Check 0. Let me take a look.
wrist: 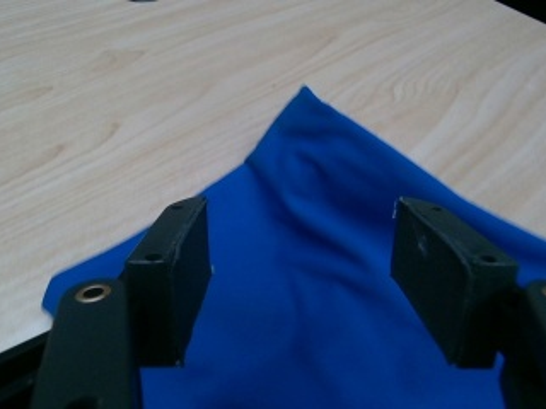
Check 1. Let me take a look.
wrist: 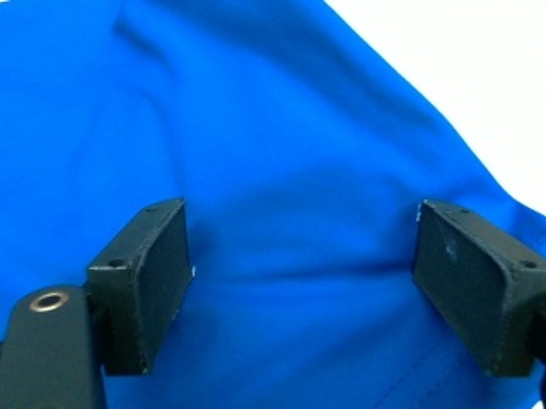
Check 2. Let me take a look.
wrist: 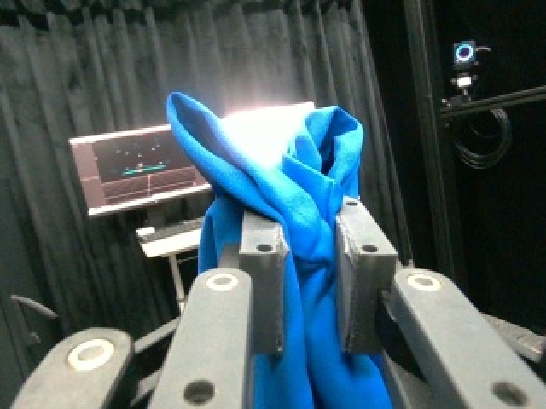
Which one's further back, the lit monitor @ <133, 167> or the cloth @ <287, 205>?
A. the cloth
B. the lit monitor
B. the lit monitor
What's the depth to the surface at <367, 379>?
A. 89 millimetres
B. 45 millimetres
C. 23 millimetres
A. 89 millimetres
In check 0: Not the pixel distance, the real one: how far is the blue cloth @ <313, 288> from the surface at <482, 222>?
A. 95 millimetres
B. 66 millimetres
A. 95 millimetres
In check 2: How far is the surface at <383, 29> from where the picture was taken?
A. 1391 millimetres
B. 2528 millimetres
A. 1391 millimetres
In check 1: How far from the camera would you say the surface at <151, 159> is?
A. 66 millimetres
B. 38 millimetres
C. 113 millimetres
C. 113 millimetres
